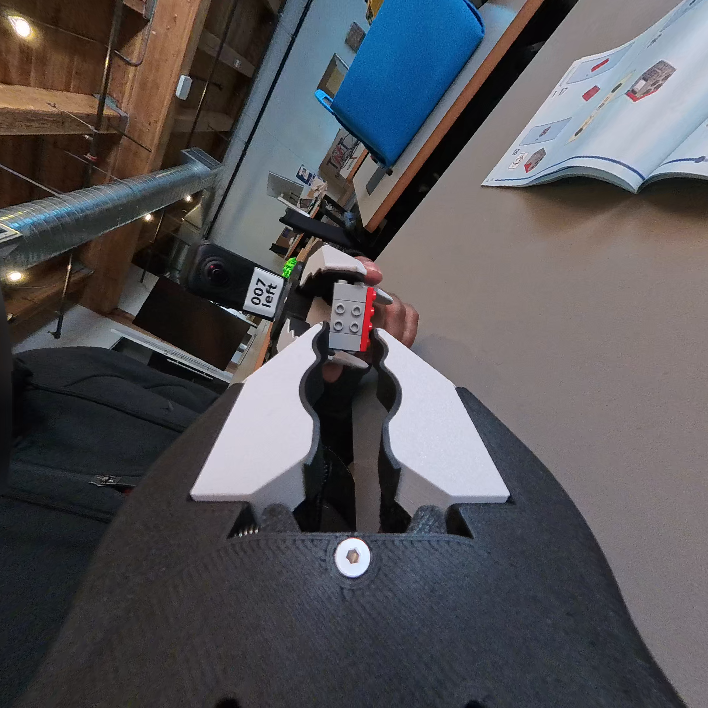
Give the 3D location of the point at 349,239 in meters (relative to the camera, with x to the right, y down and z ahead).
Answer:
(-0.023, -0.564, 1.469)

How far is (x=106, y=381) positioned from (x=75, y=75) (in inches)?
190.50

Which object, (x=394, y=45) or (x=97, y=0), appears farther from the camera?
(x=97, y=0)

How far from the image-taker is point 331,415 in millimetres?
340

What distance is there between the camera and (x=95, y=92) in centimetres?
341.5

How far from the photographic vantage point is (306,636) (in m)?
0.042

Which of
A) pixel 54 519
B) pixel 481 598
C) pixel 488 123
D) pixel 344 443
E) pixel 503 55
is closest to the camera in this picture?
pixel 481 598

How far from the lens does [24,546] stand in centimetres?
17.8

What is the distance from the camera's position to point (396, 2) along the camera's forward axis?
2.517ft

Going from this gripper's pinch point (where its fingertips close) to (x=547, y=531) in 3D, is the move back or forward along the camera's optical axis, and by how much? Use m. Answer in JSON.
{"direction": "back", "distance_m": 0.094}

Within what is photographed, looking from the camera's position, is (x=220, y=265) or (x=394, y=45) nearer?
(x=220, y=265)

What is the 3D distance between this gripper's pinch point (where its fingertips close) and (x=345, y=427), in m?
0.211

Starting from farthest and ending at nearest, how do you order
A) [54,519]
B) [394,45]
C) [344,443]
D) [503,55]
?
[394,45] > [503,55] > [344,443] > [54,519]

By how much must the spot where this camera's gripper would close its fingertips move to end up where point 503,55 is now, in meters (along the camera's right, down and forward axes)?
(0.360, -0.704, 0.562)

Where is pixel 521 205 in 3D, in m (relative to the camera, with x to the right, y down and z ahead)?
(0.148, -0.131, 0.261)

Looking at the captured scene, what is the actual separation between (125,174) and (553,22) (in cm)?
505.9

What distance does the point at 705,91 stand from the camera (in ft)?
0.514

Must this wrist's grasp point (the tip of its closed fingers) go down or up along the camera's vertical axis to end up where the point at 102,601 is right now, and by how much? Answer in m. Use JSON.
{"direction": "down", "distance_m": 0.055}

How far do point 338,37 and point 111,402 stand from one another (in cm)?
710.8

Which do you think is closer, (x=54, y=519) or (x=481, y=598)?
(x=481, y=598)

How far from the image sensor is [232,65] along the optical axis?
192.78 inches

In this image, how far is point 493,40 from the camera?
0.735 m

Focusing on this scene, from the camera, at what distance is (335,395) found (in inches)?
13.16

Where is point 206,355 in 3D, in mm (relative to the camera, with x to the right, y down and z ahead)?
(-1124, 13, 2260)

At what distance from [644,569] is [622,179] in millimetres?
198

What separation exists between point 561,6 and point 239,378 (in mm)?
2067

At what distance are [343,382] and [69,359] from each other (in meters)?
0.279
